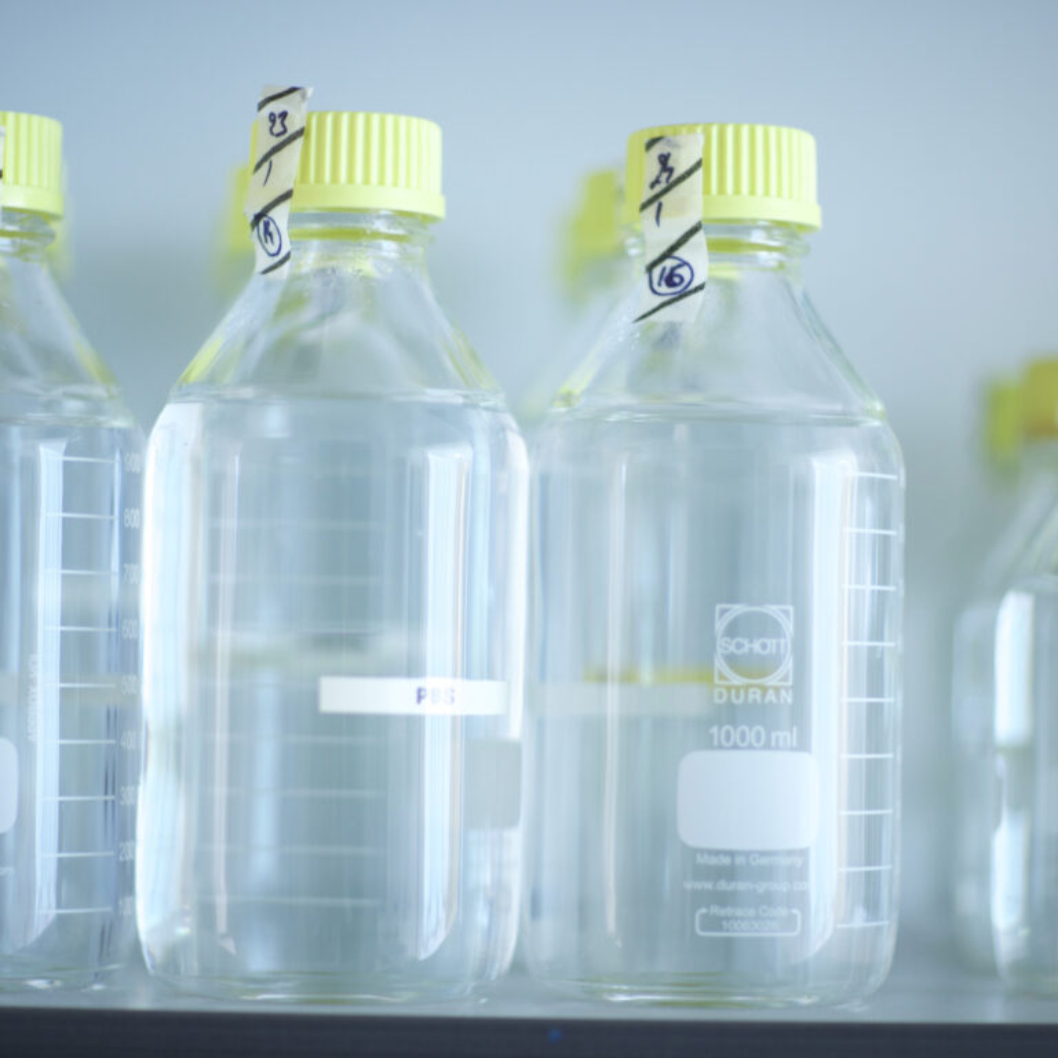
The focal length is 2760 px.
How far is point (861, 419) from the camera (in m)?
0.755
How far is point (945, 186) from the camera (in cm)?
84.9
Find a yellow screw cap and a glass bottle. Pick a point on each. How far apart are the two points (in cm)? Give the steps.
Yellow screw cap: at (740, 172), depth ~ 73.4 cm
Glass bottle: at (338, 616), depth ~ 72.6 cm
Offset across the image ~ 15.9 cm
Depth offset = 73.4 - 72.6 = 0.8 cm
Distance = sqrt(offset across the image**2 + depth offset**2) = sqrt(15.9**2 + 0.8**2) = 15.9 cm
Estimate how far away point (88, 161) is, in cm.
83.8
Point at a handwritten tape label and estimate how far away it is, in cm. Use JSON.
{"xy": [274, 175], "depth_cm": 72.7}
